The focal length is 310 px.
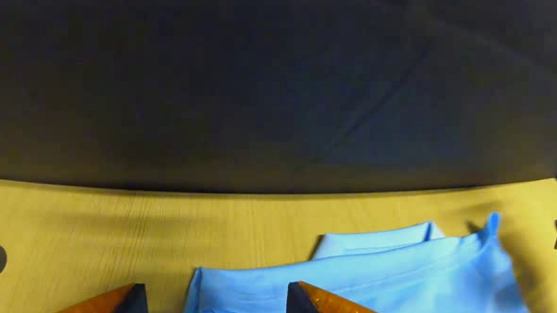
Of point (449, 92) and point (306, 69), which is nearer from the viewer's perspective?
point (306, 69)

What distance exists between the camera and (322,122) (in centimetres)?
22.5

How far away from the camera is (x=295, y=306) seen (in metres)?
0.134

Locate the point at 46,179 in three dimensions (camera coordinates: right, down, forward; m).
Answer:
(-0.268, 0.032, 0.281)

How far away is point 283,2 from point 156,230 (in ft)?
0.887

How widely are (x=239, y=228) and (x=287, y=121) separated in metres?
0.158

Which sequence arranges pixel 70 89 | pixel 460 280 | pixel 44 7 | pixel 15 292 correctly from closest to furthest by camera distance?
pixel 44 7 < pixel 70 89 < pixel 15 292 < pixel 460 280

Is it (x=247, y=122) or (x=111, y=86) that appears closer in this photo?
(x=111, y=86)

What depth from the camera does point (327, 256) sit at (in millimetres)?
294

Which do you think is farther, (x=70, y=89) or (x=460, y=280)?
(x=460, y=280)

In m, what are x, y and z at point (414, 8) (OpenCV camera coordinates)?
(0.083, -0.095, 0.143)

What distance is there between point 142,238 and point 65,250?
86mm

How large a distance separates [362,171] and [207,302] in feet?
0.698

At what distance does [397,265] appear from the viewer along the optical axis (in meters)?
0.297

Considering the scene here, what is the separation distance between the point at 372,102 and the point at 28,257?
1.175 ft

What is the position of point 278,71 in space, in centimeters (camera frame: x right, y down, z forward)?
(0.1, -5.7, 17.4)

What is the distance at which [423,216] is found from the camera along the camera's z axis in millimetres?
372

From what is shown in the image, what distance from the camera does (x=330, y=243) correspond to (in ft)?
1.012

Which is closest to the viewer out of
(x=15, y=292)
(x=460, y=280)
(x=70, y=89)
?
(x=70, y=89)

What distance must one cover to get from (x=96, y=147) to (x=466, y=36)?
0.999ft

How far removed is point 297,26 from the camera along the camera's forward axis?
0.148m

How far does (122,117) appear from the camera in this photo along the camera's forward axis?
7.64 inches

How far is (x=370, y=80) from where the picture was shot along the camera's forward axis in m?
0.189
